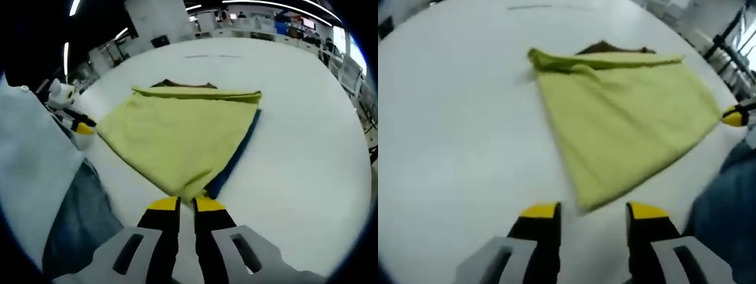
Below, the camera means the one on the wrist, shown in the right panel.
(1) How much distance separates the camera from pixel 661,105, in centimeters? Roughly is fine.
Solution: 20 cm
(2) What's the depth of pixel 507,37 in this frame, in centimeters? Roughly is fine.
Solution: 23 cm
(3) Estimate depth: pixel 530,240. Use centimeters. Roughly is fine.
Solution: 7 cm
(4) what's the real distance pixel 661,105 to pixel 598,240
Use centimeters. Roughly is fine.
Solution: 20 cm
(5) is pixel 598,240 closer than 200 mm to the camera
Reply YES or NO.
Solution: YES
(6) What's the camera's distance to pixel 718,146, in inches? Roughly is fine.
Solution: 8 in
